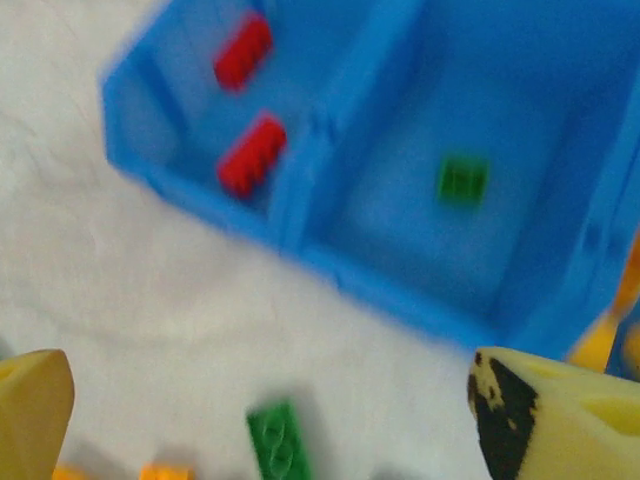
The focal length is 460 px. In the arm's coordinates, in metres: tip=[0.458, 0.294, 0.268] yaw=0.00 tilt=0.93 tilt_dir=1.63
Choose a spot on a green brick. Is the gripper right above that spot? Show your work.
Green brick: at (272, 424)
Spot straight below the gripper: (301, 414)
Offset right in the image ≈ -0.019 m
Offset up in the image ≈ -0.006 m
Image right, in the arm's axes = (cos(yaw), sin(yaw)) = (cos(0.00), sin(0.00)) = (1.000, 0.000)
Image up, in the arm's axes = (-sin(yaw), cos(yaw)) = (0.000, 1.000)
Move = offset right × image right + offset up × image up = -0.019 × (1.000, 0.000) + (-0.006) × (0.000, 1.000) = (-0.019, -0.006) m
Goal = tip + move = (0.458, 0.294) + (-0.019, -0.006) = (0.439, 0.288) m
Distance to move = √((-0.019)² + (-0.006)²) = 0.01992 m
Lined up (within 0.02 m)? 0.01992 < 0.02, so yes
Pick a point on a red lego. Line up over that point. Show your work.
Red lego: at (242, 167)
Spot straight below the gripper: (301, 414)
Offset right in the image ≈ -0.037 m
Offset up in the image ≈ 0.173 m
Image right, in the arm's axes = (cos(yaw), sin(yaw)) = (cos(0.00), sin(0.00)) = (1.000, 0.000)
Image up, in the arm's axes = (-sin(yaw), cos(yaw)) = (0.000, 1.000)
Move = offset right × image right + offset up × image up = -0.037 × (1.000, 0.000) + 0.173 × (0.000, 1.000) = (-0.037, 0.173) m
Goal = tip + move = (0.458, 0.294) + (-0.037, 0.173) = (0.421, 0.467) m
Distance to move = √((-0.037)² + 0.173²) = 0.177 m
Lined up to begin with (within 0.02 m)? 0.177 ≥ 0.02, so no
